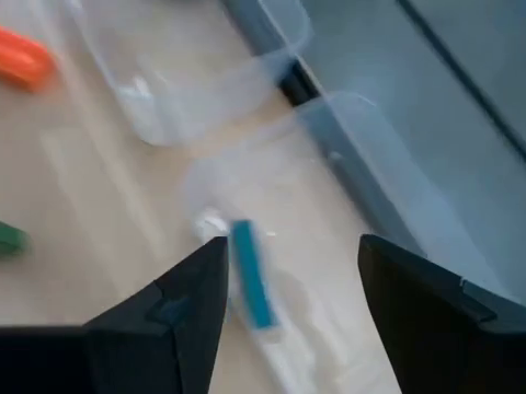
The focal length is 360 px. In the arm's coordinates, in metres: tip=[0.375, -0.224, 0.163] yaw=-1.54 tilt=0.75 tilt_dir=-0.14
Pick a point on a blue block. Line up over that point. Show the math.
Blue block: pixel (252, 281)
Where the gripper would land: (243, 301)
Gap right in the image: about 0.005 m
Gap up in the image: about 0.012 m
Image right, in the arm's axes = (cos(yaw), sin(yaw)) = (cos(-1.54), sin(-1.54)) = (0.031, -1.000)
Image up, in the arm's axes = (-sin(yaw), cos(yaw)) = (1.000, 0.031)
Move = gap right * image right + gap up * image up = 0.005 * (0.031, -1.000) + 0.012 * (1.000, 0.031) = (0.012, -0.005) m
New position = tip + move = (0.375, -0.224) + (0.012, -0.005) = (0.387, -0.229) m
Distance to move = sqrt(0.012^2 + (-0.005)^2) = 0.013 m
Already lined up (within 0.02 m)? 0.013 < 0.02, so yes
